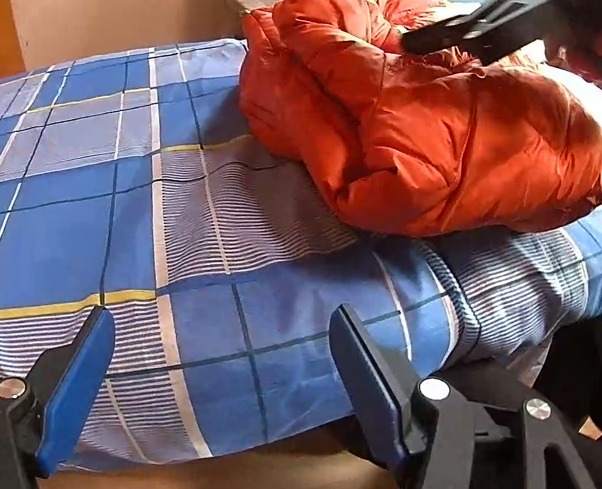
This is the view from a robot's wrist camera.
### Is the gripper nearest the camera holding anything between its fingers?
No, its two fingers are open with nothing held between them.

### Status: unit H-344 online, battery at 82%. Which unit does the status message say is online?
Unit H-344.

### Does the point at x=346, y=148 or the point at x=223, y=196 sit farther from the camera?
The point at x=223, y=196.

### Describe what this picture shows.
A puffy orange-red quilted item lies bunched up on a bed with a blue plaid cover, with open gripper fingers in the foreground and another dark device reaching in at the upper right.

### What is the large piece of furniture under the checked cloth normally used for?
It is normally used for sleeping or resting on.

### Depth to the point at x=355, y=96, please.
Around 9.1 in.

